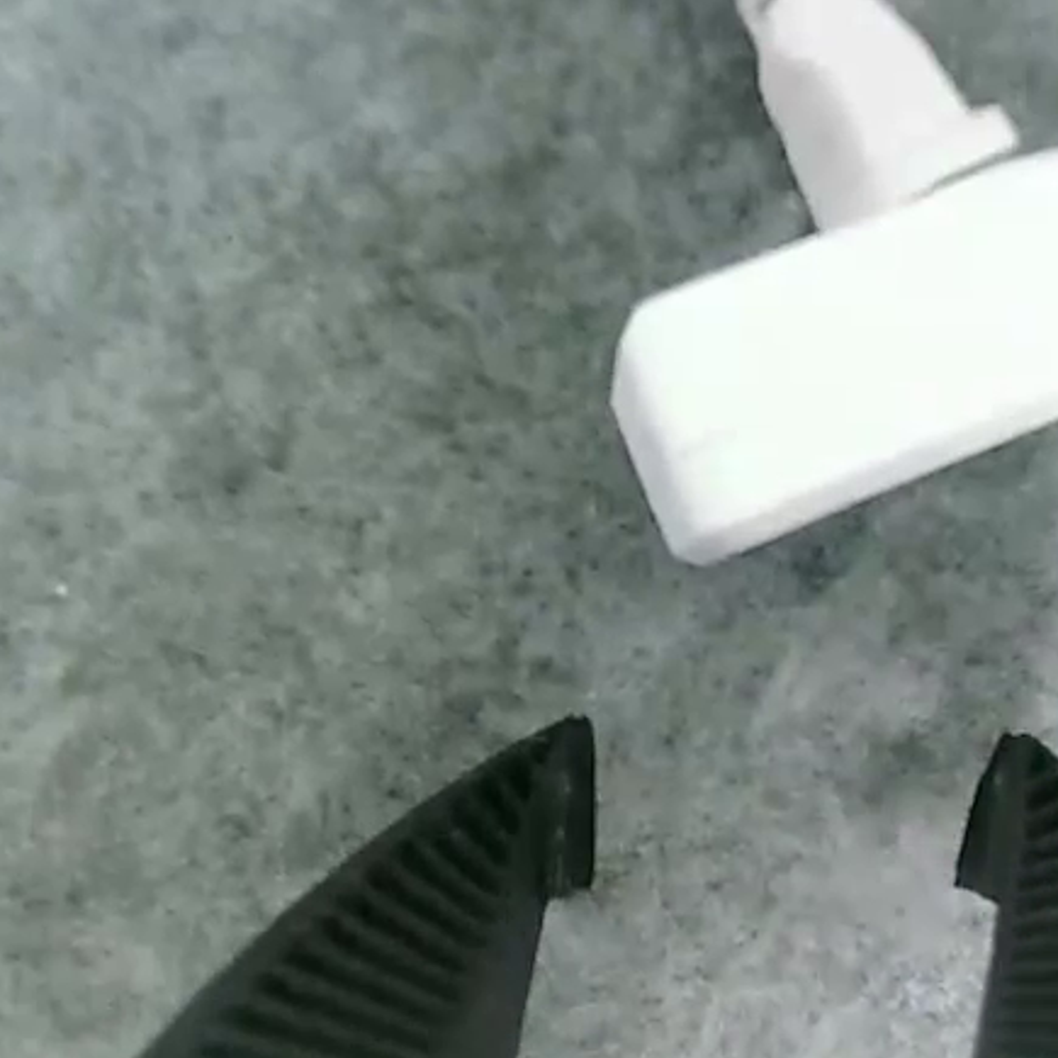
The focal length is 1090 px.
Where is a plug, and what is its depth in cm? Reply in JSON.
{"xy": [857, 83], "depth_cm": 9.5}
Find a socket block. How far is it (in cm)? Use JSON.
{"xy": [930, 336], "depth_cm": 8.6}
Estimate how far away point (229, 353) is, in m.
0.118
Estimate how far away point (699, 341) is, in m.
0.086
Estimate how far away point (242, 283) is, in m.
0.116
